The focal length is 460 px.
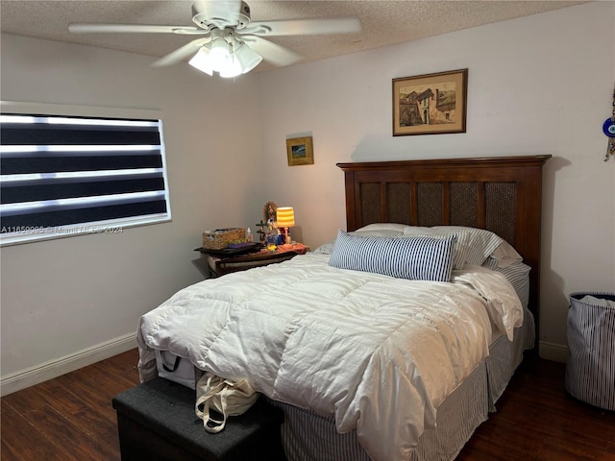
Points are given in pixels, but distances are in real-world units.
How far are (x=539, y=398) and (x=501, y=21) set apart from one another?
2.45 metres

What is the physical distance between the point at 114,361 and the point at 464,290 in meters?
2.67

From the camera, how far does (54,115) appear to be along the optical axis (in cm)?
320

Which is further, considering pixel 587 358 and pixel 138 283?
pixel 138 283

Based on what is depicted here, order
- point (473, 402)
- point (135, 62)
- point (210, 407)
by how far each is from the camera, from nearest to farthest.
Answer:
point (210, 407), point (473, 402), point (135, 62)

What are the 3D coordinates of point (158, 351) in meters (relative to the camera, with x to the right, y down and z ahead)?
(-0.79, 0.64, 2.40)

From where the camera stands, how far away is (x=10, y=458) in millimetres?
2408

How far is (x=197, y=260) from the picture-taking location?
13.8ft

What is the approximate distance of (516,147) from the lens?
10.4 ft

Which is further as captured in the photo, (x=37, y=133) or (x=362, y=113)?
(x=362, y=113)

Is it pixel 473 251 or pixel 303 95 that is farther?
pixel 303 95

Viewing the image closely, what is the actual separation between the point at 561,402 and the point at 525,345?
1.59 feet

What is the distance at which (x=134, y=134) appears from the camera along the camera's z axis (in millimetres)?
3693

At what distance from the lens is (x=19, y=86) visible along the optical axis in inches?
120

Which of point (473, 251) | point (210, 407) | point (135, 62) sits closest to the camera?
point (210, 407)

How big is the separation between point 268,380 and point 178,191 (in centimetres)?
243

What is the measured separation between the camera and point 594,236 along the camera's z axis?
9.65 feet

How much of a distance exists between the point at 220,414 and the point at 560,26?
303 cm

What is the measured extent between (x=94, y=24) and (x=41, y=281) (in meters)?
1.92

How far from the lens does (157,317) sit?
2473mm

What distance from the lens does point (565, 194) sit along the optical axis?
300 centimetres

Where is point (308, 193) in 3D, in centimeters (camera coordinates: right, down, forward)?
(1, -36, 439)

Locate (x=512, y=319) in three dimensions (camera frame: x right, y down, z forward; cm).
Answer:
(110, 48, 244)
